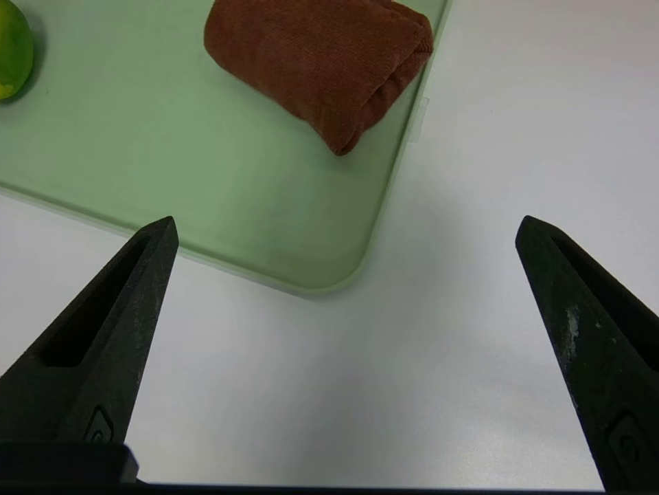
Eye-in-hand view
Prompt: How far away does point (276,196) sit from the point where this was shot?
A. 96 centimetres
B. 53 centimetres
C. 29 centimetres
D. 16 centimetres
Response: C

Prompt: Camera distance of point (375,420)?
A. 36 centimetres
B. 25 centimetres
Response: B

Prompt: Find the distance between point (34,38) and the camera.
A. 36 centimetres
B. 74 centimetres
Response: A

